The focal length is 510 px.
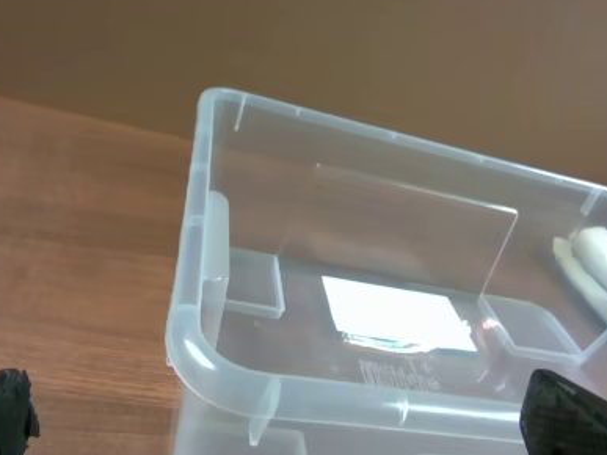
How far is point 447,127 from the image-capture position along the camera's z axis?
0.633 meters

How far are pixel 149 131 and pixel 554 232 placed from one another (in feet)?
1.440

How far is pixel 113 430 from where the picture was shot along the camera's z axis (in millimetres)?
268

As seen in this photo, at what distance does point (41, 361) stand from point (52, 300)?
5.2 cm

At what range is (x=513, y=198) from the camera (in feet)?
1.457

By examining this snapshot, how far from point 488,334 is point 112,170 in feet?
1.237

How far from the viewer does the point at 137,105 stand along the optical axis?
56.7 cm

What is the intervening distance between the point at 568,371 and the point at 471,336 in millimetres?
85

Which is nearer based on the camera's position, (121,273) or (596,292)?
(121,273)

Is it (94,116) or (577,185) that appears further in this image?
(94,116)

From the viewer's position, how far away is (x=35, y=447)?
247 millimetres

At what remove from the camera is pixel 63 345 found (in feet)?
0.991

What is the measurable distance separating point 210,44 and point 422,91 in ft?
0.821

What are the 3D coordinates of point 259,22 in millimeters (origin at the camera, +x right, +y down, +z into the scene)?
(-47, -217, 533)

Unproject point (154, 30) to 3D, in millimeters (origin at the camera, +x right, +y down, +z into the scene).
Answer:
(-157, -207, 523)

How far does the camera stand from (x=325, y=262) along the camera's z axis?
449mm

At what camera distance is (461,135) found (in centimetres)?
64.1

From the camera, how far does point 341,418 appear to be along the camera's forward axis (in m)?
0.159

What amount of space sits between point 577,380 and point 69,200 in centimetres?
44.9

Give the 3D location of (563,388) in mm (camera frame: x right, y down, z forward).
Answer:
(43, 26, 86)

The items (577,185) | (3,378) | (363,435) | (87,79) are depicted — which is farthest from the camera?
(87,79)

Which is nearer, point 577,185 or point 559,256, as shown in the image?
point 577,185

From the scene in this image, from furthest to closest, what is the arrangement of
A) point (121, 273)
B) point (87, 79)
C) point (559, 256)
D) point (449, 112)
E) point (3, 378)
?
point (449, 112) → point (87, 79) → point (559, 256) → point (121, 273) → point (3, 378)
